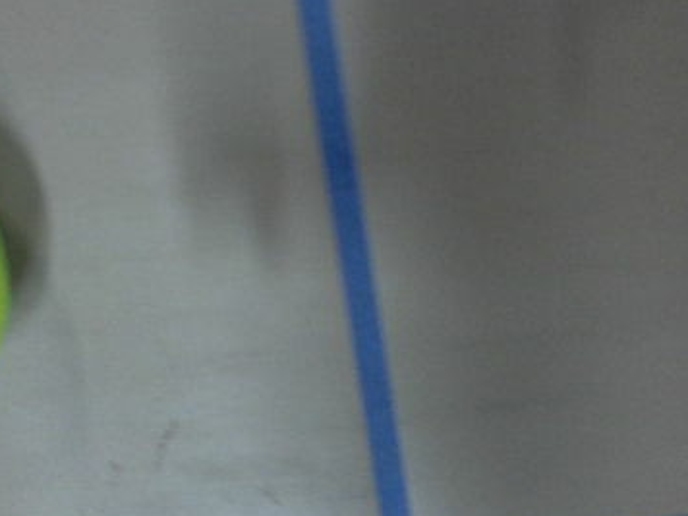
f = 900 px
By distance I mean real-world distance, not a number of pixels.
From pixel (107, 26) to pixel (381, 209) it is 0.098 m.
Along the camera's viewing axis, pixel (275, 443) is 0.289 m out.
Pixel (275, 443) and pixel (26, 219) sit about 0.105 m from each other.
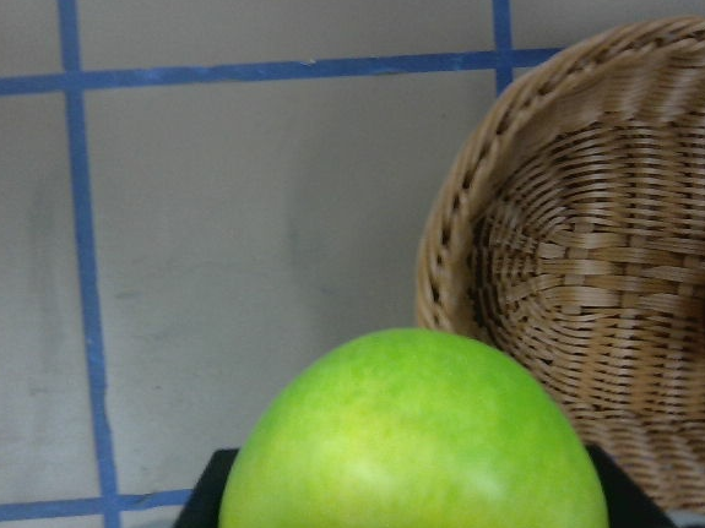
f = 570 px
From pixel (427, 246) to pixel (633, 250) it is 0.139 m.
Along the camera's viewing axis, pixel (427, 246) is 0.253 m out.
Pixel (276, 135) and pixel (602, 420) sit about 0.243 m from each other.
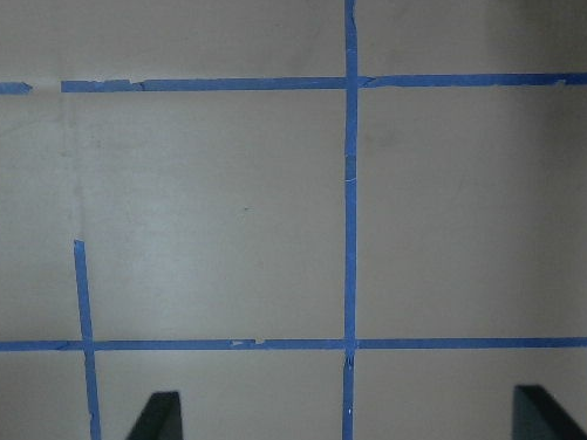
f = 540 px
From pixel (163, 336) to pixel (193, 375) it is 0.047 m.
Along the camera's viewing axis, pixel (163, 336) is 0.515 m out.
Pixel (148, 150) and pixel (43, 350) sit about 0.219 m from each other.
